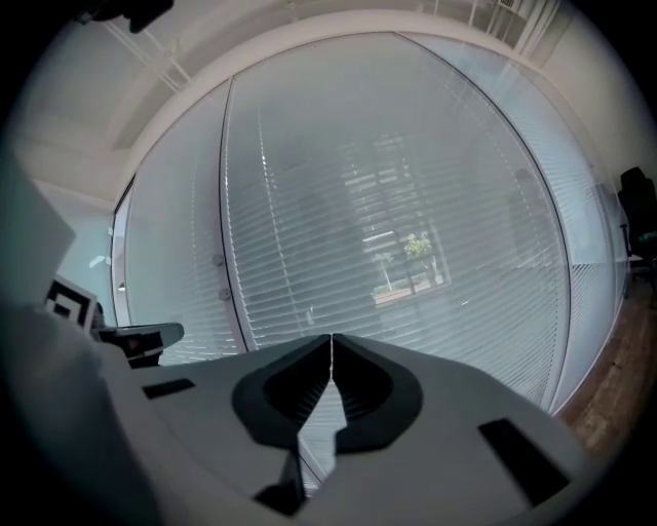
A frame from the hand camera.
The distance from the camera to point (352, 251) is 350 millimetres.
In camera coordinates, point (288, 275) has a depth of 377 millimetres.
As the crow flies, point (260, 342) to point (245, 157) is 590 millimetres.
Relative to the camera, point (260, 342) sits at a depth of 384 millimetres.
